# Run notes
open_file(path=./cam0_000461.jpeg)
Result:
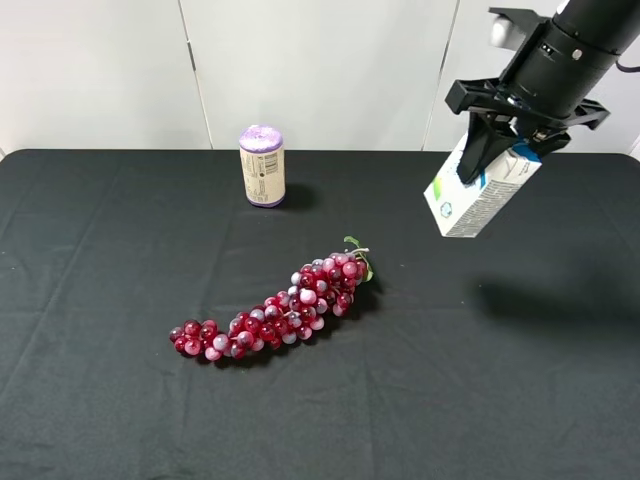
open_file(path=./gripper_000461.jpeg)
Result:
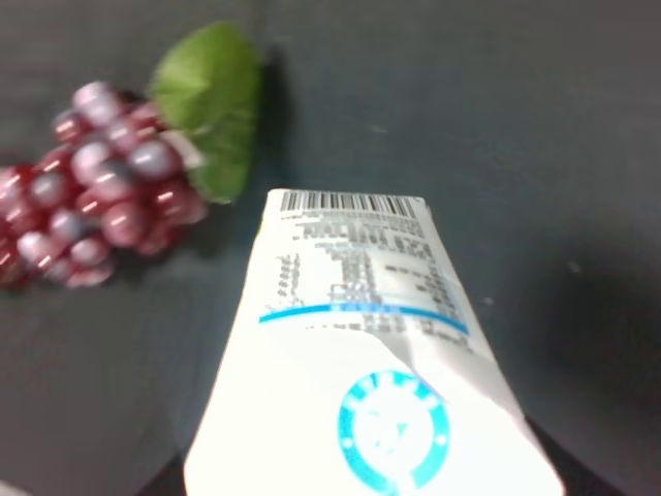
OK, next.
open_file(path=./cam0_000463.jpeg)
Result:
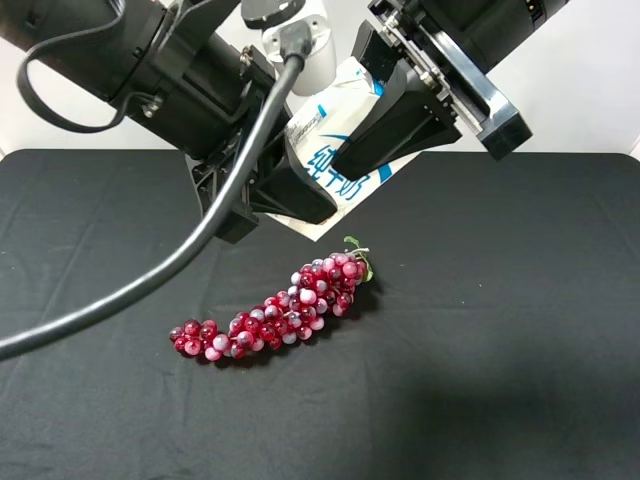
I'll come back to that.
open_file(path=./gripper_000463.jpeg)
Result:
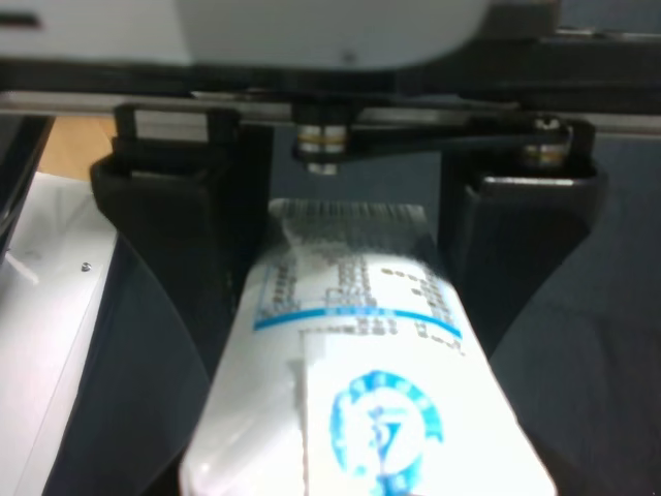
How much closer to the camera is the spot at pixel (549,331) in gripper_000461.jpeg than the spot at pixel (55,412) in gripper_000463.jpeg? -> 19.1 cm
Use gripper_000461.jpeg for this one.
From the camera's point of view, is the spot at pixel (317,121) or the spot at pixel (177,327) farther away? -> The spot at pixel (177,327)
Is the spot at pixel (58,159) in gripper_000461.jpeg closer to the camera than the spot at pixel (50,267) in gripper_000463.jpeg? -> Yes
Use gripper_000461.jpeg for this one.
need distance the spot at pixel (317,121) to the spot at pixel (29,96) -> Approx. 15.6 cm
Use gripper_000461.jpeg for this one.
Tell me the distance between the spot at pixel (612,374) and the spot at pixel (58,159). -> Approx. 27.3 cm
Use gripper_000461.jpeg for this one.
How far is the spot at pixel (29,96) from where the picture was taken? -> Approx. 33.5 cm
